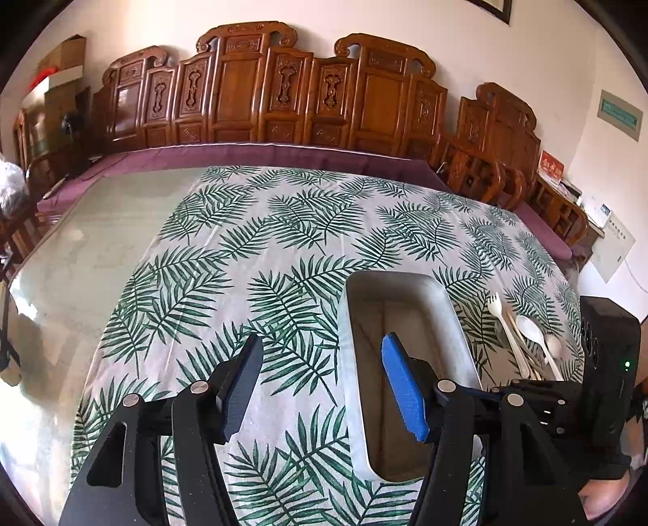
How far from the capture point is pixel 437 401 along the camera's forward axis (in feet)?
0.230

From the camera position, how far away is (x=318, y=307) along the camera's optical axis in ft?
0.954

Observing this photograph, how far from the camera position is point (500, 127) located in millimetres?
990

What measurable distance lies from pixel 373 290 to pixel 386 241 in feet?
0.487

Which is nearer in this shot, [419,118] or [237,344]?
[237,344]

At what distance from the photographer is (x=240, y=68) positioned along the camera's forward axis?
844 mm

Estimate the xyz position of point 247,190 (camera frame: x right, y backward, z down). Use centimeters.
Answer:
(-15.3, -46.6, -17.1)

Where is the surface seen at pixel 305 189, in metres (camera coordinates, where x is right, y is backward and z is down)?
(-0.037, -0.493, -0.177)

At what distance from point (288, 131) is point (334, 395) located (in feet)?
3.827

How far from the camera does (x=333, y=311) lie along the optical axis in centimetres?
29.1

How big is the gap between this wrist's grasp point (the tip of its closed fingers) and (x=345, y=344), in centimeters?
9.7

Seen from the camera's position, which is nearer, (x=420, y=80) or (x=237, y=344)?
(x=237, y=344)

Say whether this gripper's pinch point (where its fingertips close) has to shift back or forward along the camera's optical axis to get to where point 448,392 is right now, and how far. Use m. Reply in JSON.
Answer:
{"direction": "back", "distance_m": 0.061}

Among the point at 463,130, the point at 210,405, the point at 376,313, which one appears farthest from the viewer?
the point at 463,130

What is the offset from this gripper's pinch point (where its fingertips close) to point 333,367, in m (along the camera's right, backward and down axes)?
(0.011, -0.111, 0.058)

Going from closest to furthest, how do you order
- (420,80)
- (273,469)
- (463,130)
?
(273,469) → (420,80) → (463,130)

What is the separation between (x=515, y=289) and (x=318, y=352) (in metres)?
0.395

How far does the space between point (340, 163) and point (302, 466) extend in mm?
975

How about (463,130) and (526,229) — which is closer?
(526,229)

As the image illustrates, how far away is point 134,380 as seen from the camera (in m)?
0.186

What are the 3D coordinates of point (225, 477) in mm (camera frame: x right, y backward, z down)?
(-83, -147, 171)

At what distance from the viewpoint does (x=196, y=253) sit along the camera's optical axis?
325 millimetres

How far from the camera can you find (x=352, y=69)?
88.3 cm

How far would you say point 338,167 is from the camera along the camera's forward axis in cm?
89.1

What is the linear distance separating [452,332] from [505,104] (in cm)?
155.9

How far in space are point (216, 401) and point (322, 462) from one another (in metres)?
0.159

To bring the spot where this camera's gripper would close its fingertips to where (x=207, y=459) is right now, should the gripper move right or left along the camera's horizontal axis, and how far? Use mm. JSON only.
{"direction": "left", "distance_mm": 29}
